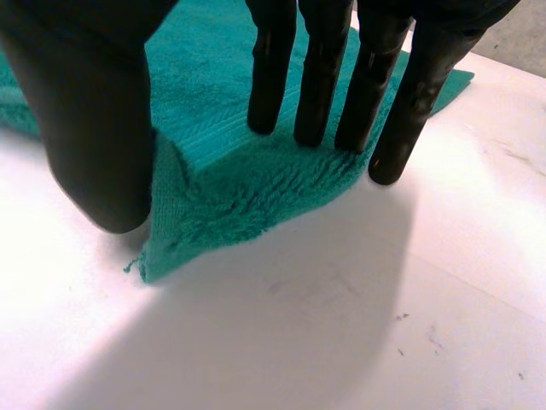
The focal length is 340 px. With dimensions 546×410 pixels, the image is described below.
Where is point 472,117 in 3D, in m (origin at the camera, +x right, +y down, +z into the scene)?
(0.171, -0.072, 0.282)

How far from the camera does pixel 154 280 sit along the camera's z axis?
4.18 inches

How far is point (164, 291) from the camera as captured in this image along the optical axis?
0.104 metres

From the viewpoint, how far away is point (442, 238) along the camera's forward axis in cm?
15.3

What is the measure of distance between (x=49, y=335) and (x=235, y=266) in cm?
5.6

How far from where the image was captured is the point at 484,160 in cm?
22.5

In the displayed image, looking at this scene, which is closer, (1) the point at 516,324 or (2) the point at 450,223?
(1) the point at 516,324

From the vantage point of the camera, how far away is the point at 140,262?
10.8cm

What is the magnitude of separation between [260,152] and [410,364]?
103 millimetres

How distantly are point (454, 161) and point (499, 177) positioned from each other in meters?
0.030

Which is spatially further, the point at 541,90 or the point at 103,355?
the point at 541,90

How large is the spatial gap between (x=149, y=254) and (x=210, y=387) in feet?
0.143

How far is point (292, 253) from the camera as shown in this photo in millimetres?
126

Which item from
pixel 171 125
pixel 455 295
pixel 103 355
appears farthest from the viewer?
pixel 171 125

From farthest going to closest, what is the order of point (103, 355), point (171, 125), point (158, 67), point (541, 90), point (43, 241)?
point (541, 90) → point (158, 67) → point (171, 125) → point (43, 241) → point (103, 355)

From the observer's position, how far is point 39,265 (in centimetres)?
10.1

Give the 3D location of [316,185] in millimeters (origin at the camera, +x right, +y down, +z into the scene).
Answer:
(21, -8, 155)

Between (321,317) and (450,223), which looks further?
(450,223)

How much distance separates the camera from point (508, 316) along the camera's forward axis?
0.416ft

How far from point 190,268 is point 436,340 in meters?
0.086

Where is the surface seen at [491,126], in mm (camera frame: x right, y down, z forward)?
(184, -63, 276)

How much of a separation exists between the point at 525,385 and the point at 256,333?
0.088 m

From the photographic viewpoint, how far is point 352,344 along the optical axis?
0.104 metres
